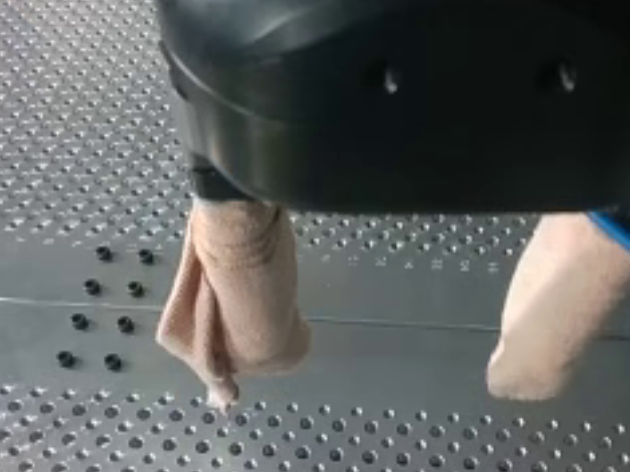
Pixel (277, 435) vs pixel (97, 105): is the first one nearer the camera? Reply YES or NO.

YES.

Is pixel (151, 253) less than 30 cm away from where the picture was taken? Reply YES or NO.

NO.

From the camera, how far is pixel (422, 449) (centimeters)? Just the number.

47.5

